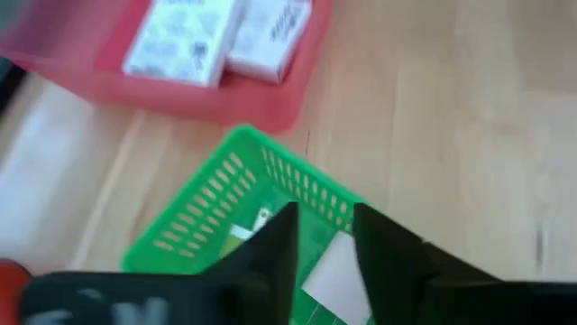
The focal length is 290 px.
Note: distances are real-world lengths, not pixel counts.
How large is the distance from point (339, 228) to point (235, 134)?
0.093 meters

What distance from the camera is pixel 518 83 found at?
234 mm

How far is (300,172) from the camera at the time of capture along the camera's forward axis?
17.4 centimetres

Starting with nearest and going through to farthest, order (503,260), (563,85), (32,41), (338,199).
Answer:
(338,199)
(503,260)
(563,85)
(32,41)

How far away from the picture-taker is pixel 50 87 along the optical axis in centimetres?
30.0

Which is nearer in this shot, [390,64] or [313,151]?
[313,151]

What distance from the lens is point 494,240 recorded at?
7.61 inches

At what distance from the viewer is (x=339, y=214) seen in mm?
180

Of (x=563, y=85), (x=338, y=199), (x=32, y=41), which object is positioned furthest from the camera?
(x=32, y=41)

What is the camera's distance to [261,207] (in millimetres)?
220

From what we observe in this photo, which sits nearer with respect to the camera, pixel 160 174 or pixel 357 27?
pixel 160 174

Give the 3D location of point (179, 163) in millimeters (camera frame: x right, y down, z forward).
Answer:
(-94, -2, 246)

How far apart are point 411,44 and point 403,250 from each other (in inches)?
9.73

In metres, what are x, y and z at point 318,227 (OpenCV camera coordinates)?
(0.020, 0.044, 0.208)

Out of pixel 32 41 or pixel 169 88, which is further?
pixel 32 41

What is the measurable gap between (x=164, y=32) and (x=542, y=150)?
0.320m

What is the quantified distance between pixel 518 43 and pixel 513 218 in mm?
155

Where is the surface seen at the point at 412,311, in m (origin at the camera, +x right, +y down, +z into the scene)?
(0.025, 0.030, 0.060)

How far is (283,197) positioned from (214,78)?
0.116 metres

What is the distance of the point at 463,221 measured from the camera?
0.657 ft

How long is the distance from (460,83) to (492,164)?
7.4cm

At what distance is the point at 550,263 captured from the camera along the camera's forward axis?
0.184m

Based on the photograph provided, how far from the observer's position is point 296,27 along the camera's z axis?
0.862 ft
